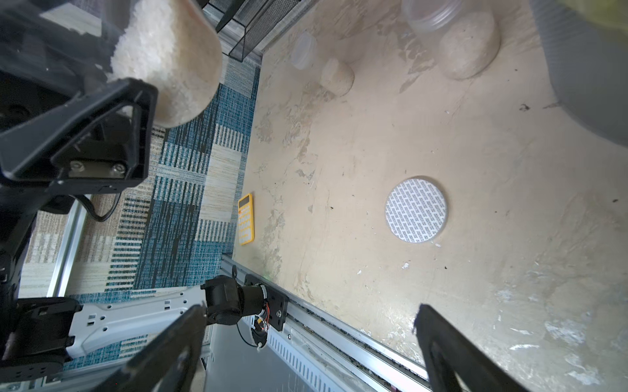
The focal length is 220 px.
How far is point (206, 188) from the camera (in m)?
0.778
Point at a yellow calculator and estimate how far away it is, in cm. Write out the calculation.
Position in the image: (245, 204)
Edge pixels: (244, 196), (246, 243)
Apparent span = sqrt((246 - 244)^2 + (243 - 196)^2) = 47 px
Real span: about 14.0 cm
Depth = focal length * real span / apparent span = 220 * 14.0 / 47 = 65.5 cm
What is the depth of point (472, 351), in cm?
6.8
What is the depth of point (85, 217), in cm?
56.1
